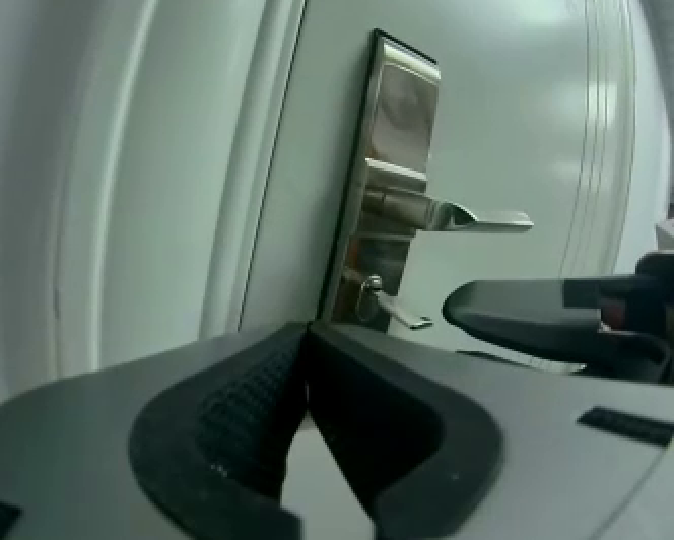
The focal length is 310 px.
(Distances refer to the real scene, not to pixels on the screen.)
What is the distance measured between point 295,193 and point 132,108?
0.367 feet

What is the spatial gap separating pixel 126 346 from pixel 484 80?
1.226ft

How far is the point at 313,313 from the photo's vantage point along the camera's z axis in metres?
0.24

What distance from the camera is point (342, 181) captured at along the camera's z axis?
20.9 centimetres

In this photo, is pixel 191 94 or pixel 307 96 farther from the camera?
pixel 307 96

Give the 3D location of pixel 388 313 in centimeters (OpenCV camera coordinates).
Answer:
(4.3, 3.7, 26.5)

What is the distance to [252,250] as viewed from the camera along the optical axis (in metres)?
0.19

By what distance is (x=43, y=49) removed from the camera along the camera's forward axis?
81 millimetres

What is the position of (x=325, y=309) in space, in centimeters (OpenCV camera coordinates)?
(-0.8, 2.9, 23.4)

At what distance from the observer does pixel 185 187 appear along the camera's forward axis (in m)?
0.14

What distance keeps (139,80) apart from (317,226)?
0.14 m

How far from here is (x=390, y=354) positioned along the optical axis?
0.09 m

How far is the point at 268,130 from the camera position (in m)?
0.17

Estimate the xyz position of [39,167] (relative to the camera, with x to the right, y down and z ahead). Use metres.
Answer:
(-0.140, -0.038, 0.100)

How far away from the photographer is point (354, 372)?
9.2 centimetres

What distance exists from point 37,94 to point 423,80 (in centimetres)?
25.7

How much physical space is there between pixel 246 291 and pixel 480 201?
249 millimetres

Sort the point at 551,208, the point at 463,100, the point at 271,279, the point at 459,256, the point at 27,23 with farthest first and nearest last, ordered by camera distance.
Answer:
the point at 551,208
the point at 459,256
the point at 463,100
the point at 271,279
the point at 27,23

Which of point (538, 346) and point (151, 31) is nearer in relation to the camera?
point (151, 31)

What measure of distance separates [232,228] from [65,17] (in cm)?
14.8

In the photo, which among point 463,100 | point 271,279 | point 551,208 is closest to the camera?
point 271,279

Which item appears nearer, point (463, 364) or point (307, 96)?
point (463, 364)

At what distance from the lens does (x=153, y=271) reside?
0.493 ft
